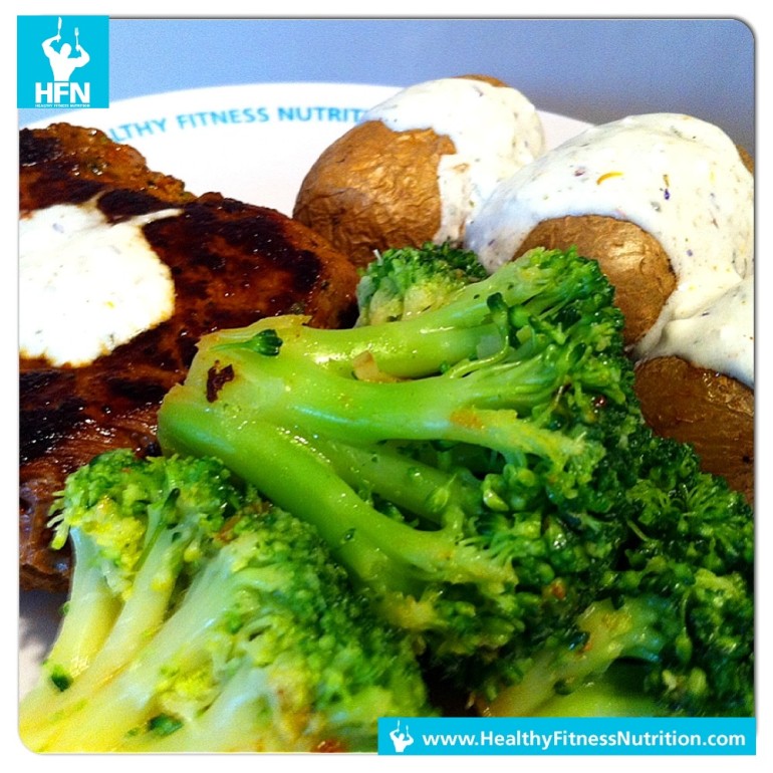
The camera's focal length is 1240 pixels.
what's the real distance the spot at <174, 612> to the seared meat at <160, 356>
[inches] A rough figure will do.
That's roughly 2 in.
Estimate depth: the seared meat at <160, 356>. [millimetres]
It's about 244 mm away.
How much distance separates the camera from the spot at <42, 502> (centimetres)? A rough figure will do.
I'd say 23 cm.
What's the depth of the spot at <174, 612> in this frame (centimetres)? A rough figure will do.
21 cm, roughly.
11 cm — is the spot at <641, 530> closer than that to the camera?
no
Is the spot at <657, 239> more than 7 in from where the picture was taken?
yes
